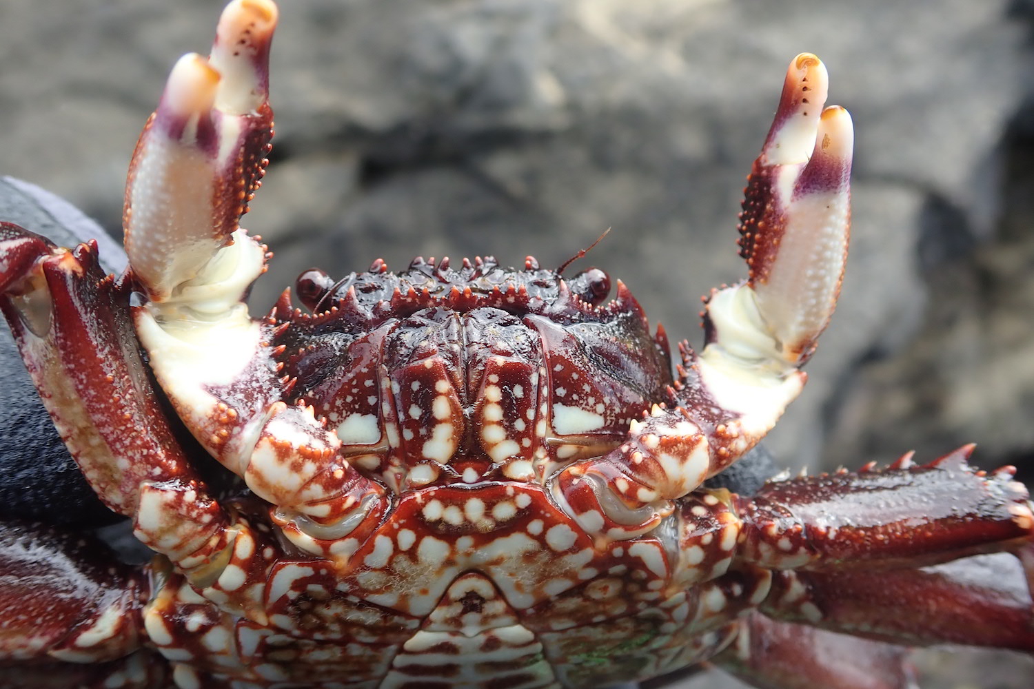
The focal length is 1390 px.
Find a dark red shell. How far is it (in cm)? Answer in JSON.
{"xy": [471, 366], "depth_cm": 17.4}
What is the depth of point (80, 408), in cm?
16.8
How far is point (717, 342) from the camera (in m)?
0.190
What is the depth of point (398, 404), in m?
0.174
